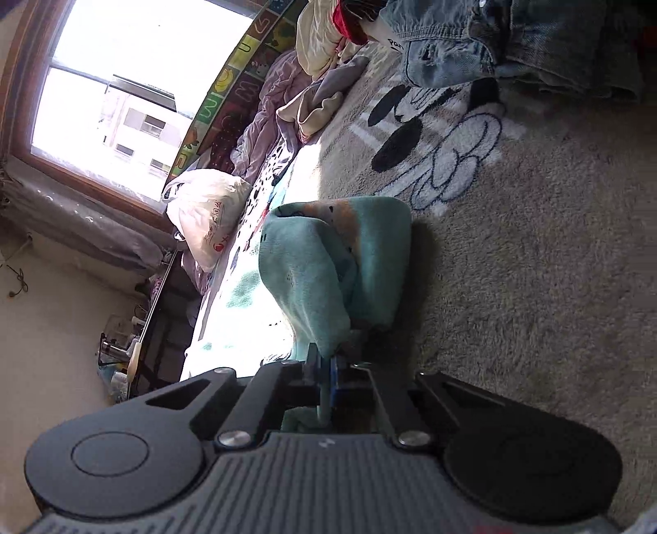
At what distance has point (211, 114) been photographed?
134.1cm

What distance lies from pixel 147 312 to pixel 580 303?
7.365ft

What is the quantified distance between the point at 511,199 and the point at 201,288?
1.312 meters

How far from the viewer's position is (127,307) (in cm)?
196.3

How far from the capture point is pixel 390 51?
1.295 ft

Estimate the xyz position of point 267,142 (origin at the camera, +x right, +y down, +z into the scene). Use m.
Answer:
(-0.218, -0.513, 1.069)

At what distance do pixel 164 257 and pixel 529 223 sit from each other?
203.0 centimetres

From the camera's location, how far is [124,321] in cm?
188.0

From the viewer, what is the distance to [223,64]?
1213 millimetres

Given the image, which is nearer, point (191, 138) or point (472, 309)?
point (472, 309)

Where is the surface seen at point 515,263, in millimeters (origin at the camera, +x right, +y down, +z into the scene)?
(88, -7, 122)

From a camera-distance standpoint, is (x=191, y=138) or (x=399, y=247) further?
(x=191, y=138)

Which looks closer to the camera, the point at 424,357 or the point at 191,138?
the point at 424,357

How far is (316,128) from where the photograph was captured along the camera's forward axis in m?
0.547

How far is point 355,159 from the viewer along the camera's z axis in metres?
0.334

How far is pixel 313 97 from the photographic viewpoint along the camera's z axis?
1.800 ft

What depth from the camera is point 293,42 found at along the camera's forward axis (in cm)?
116.7

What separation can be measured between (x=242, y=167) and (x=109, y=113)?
3.581ft

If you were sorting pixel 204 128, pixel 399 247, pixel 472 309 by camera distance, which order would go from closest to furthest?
pixel 472 309 → pixel 399 247 → pixel 204 128

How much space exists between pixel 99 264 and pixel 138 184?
727 mm

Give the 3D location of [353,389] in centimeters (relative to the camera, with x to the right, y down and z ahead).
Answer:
(0.9, 3.5, 9.1)

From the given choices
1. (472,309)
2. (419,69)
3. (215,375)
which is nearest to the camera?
(215,375)

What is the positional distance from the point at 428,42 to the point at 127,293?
2487 mm
